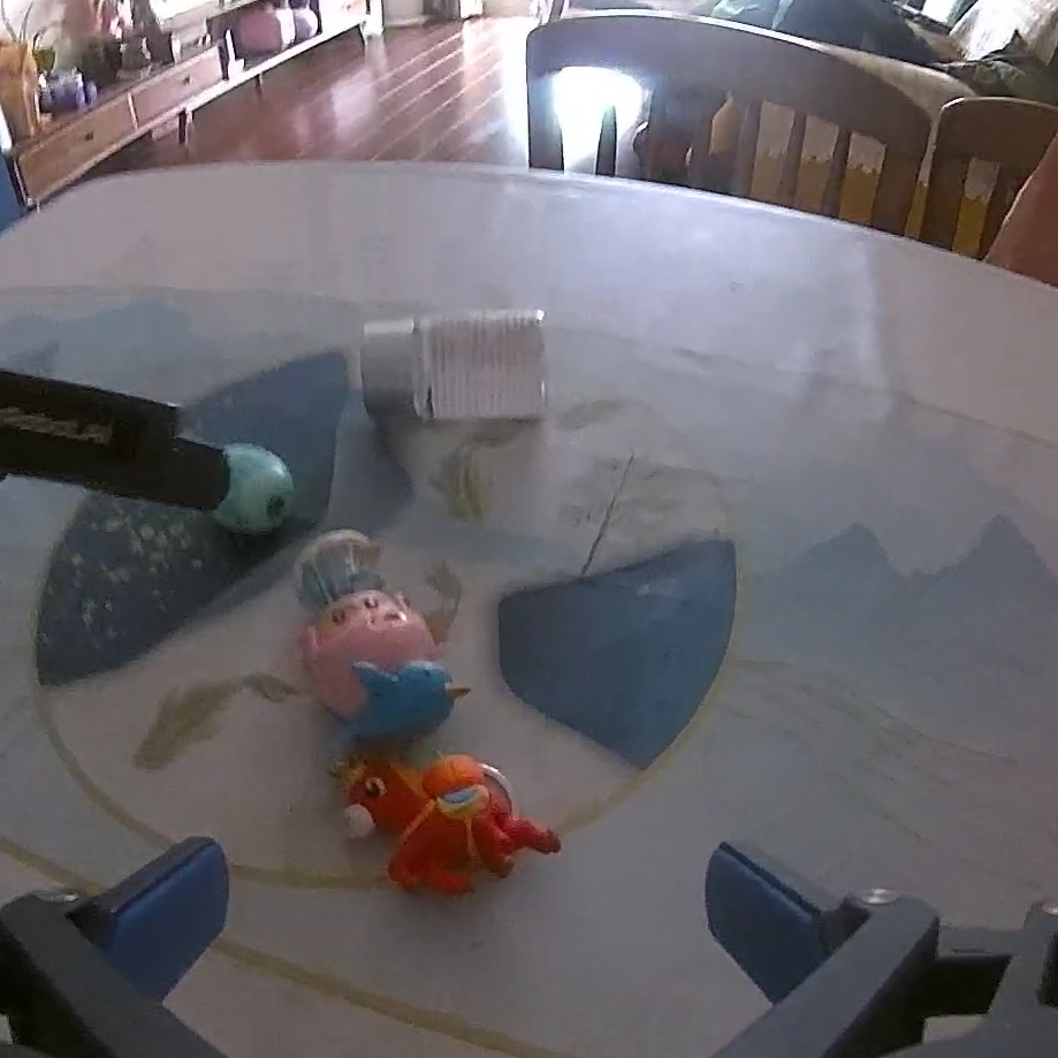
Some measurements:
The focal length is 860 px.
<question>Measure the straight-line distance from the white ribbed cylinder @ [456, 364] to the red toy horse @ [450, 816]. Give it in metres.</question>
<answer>0.169 m</answer>
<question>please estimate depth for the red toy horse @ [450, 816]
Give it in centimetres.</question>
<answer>20.8 cm</answer>
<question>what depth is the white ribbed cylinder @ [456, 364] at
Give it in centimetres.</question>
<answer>29.7 cm</answer>
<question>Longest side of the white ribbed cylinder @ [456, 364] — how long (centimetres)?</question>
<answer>6.9 cm</answer>
